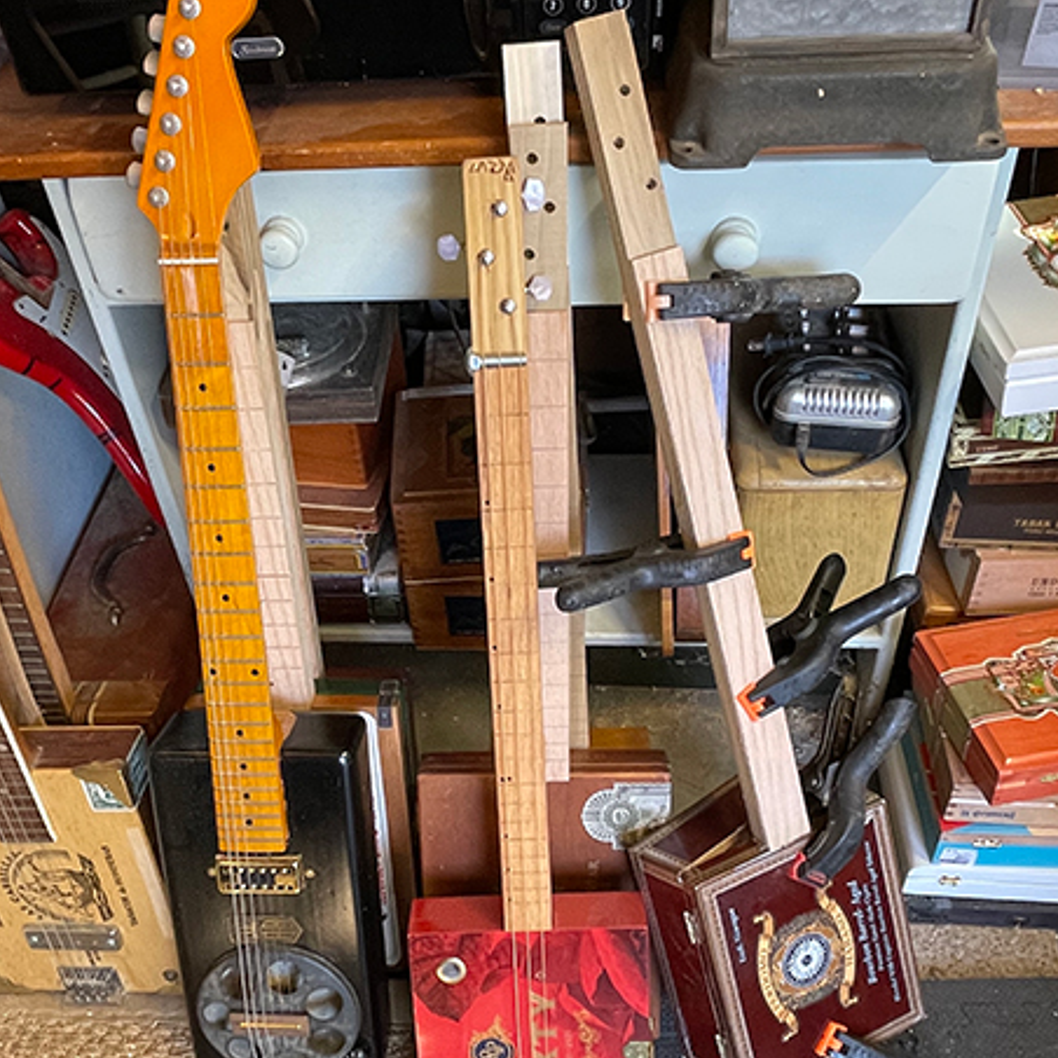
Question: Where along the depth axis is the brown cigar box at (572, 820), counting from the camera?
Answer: Somewhere near 1.49 m.

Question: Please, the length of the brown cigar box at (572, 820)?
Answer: 0.20 m or so.

